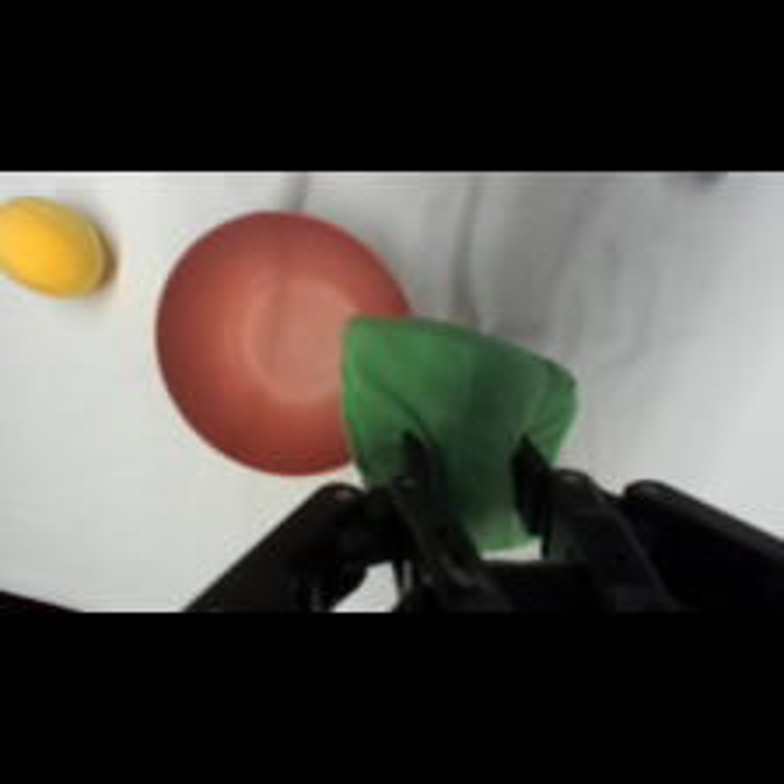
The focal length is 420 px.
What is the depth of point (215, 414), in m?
0.311
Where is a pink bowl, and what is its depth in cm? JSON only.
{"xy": [264, 341], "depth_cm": 33.5}
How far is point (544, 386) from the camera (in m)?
0.157
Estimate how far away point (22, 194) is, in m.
0.330
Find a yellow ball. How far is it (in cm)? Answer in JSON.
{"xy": [50, 246], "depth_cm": 28.5}
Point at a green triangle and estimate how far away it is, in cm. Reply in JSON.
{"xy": [460, 425], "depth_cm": 14.6}
